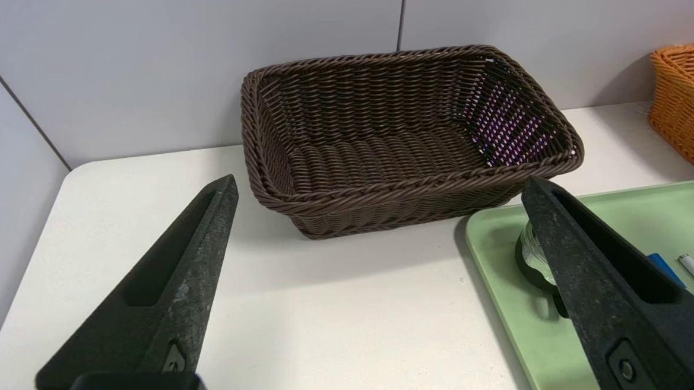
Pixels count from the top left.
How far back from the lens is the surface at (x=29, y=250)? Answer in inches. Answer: 15.1
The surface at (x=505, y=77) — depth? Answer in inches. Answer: 16.7
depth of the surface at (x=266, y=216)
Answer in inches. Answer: 16.1
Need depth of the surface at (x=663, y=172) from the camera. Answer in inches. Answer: 18.1
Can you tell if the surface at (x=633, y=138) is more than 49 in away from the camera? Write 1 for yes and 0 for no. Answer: 0
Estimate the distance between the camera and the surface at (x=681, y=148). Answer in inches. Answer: 18.8
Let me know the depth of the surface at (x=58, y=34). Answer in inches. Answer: 13.9
